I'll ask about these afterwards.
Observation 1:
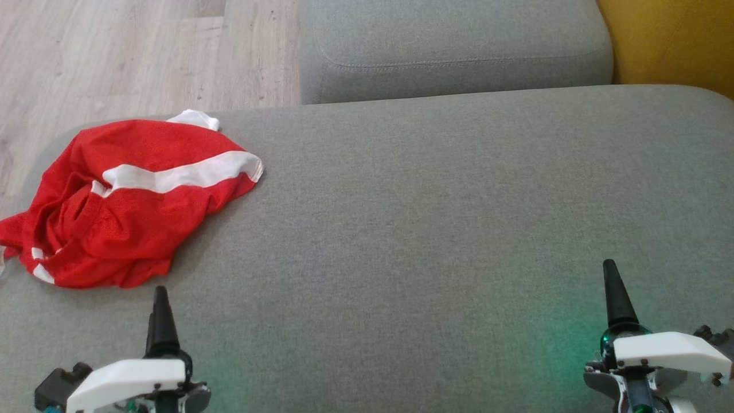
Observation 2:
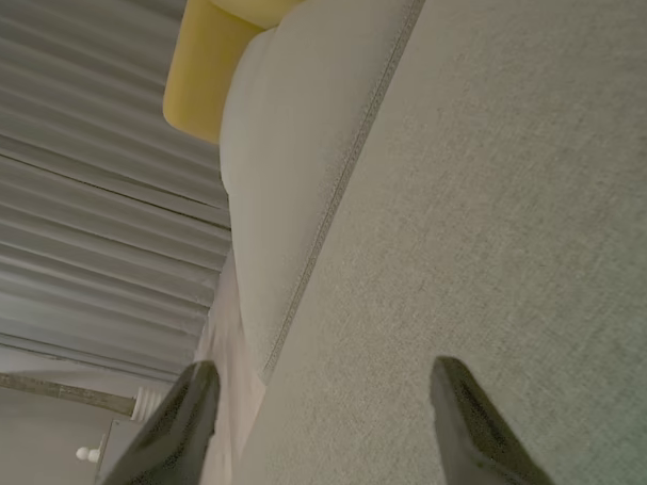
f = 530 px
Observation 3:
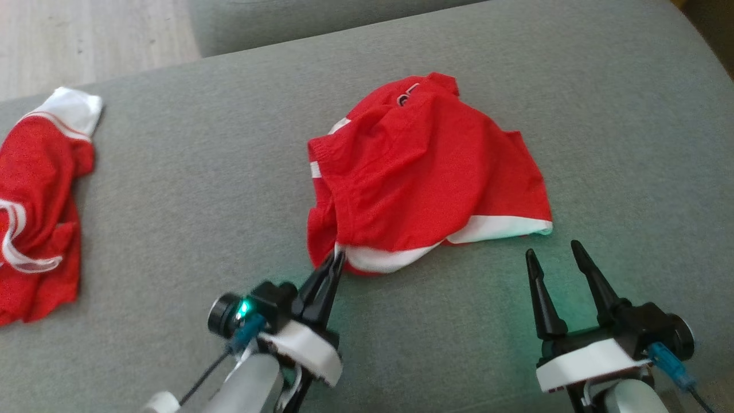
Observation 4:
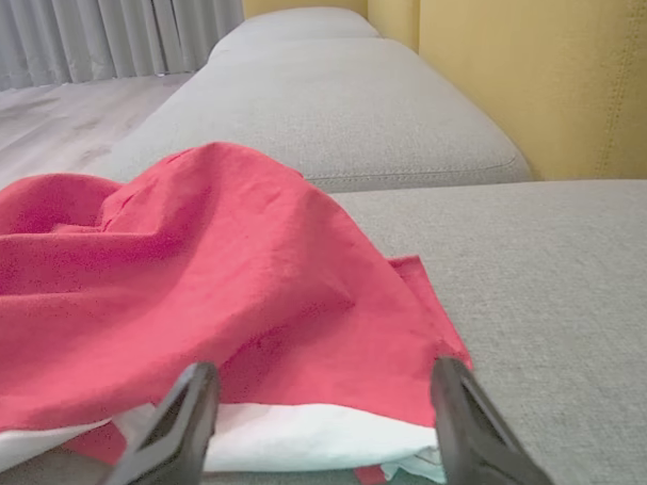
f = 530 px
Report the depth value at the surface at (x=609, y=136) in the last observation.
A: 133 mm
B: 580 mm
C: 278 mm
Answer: B
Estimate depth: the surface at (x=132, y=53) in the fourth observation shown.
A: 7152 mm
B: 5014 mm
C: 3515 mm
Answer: C
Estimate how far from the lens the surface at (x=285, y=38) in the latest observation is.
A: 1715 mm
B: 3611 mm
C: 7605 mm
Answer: A
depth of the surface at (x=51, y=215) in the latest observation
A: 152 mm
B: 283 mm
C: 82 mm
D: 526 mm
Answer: B
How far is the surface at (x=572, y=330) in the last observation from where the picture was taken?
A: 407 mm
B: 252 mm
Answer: B
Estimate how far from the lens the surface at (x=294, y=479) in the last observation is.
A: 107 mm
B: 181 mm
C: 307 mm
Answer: B
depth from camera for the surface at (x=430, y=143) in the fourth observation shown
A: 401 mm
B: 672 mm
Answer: B
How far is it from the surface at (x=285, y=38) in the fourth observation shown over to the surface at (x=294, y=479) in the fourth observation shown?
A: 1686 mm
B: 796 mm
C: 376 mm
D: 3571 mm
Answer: A
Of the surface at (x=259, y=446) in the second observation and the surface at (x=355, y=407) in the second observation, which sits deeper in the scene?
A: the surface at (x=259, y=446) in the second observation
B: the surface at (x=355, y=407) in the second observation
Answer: A
